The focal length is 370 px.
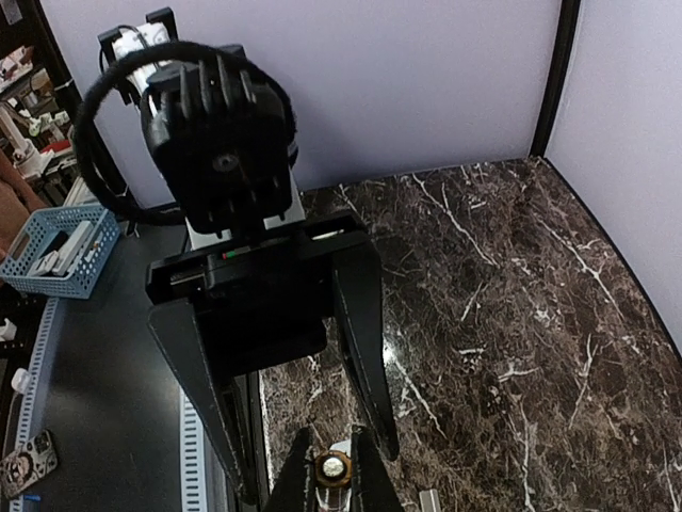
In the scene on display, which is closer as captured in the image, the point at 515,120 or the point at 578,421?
the point at 578,421

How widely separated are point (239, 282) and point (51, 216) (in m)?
0.879

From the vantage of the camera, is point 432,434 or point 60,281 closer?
point 432,434

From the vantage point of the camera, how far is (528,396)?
44.8cm

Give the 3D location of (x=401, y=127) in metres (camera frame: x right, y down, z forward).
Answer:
(0.150, -0.277, 0.741)

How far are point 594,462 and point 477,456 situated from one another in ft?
0.600

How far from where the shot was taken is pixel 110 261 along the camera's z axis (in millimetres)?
692

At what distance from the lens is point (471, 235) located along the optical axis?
64.7cm

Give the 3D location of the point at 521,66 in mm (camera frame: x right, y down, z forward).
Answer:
(423, -422, 659)

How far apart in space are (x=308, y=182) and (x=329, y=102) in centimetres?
19.5

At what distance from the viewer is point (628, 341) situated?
0.466 m

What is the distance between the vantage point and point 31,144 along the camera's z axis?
92.4cm

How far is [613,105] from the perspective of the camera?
21.03 inches

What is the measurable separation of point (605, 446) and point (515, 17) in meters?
0.787

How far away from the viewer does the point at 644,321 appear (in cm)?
48.2

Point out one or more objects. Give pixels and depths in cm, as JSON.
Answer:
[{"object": "slim battery", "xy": [334, 467], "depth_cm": 8.4}]

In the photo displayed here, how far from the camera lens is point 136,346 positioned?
55.8cm

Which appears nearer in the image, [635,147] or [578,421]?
[578,421]
